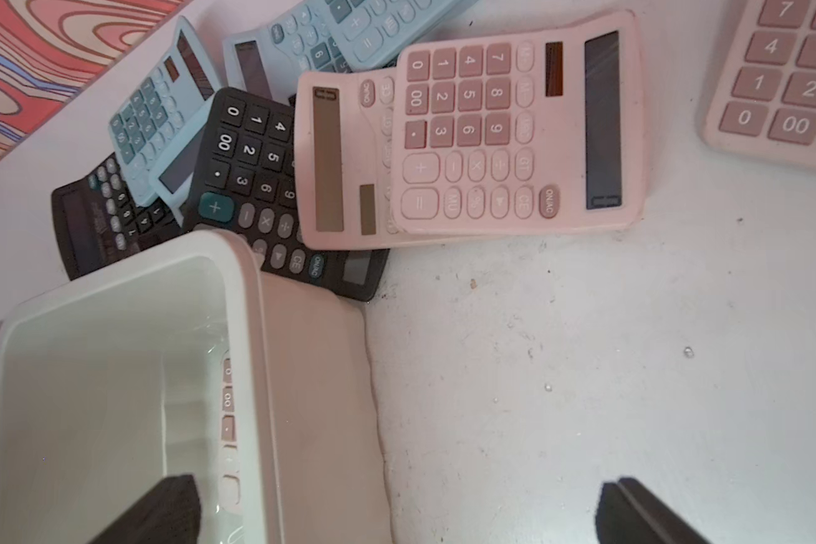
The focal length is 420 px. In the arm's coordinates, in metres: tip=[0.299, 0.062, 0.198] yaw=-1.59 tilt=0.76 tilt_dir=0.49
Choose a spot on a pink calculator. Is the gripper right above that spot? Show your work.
Pink calculator: pixel (520, 128)
Where the gripper would land: (535, 406)
Offset right in the image ≈ 0.004 m
Offset up in the image ≈ 0.156 m
Image right, in the arm's axes = (cos(yaw), sin(yaw)) = (cos(-1.59), sin(-1.59)) = (-0.019, -1.000)
Image up, in the arm's axes = (-sin(yaw), cos(yaw)) = (1.000, -0.019)
Move = offset right × image right + offset up × image up = 0.004 × (-0.019, -1.000) + 0.156 × (1.000, -0.019) = (0.156, -0.007) m
Target = tip + move = (0.299, 0.062) + (0.156, -0.007) = (0.455, 0.055) m
Length of the move = √(0.156² + (-0.007)²) = 0.156 m
Lined up (within 0.02 m)? 0.156 ≥ 0.02, so no
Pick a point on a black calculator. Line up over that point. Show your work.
Black calculator: pixel (241, 198)
Where the gripper would land: (535, 406)
Offset right in the image ≈ -0.192 m
Offset up in the image ≈ 0.132 m
Image right, in the arm's axes = (cos(yaw), sin(yaw)) = (cos(-1.59), sin(-1.59)) = (-0.019, -1.000)
Image up, in the arm's axes = (-sin(yaw), cos(yaw)) = (1.000, -0.019)
Move = offset right × image right + offset up × image up = -0.192 × (-0.019, -1.000) + 0.132 × (1.000, -0.019) = (0.136, 0.189) m
Target = tip + move = (0.299, 0.062) + (0.136, 0.189) = (0.435, 0.251) m
Length of the move = √(0.136² + 0.189²) = 0.233 m
Lined up before moving (within 0.02 m)? 0.233 ≥ 0.02, so no
